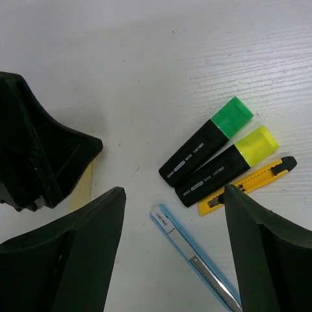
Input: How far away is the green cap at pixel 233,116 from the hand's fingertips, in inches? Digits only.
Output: 4.6
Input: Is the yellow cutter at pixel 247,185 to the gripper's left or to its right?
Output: right
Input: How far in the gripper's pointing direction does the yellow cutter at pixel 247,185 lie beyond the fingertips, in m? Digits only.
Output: 0.055
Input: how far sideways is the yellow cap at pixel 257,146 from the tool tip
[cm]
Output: 7.3 right
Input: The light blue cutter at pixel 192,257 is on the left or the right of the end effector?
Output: right
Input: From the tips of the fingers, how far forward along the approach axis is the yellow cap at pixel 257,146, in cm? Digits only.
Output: 7.6
